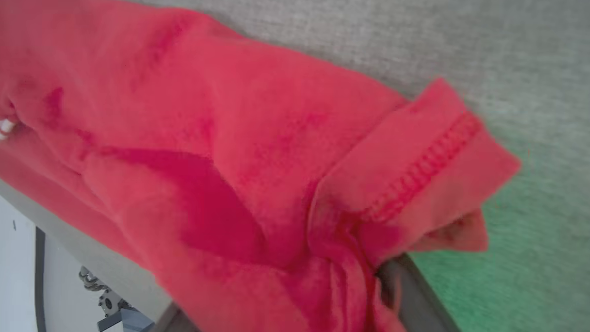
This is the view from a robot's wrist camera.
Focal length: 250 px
- point (503, 202) observed depth: 0.069 metres
- point (486, 322) depth estimate: 0.081 metres
- point (542, 246) distance to camera: 0.067 metres
- depth of point (553, 293): 0.067 metres
- Euclidean distance point (486, 305) to point (553, 293): 0.020 metres
- depth of point (486, 305): 0.080 metres
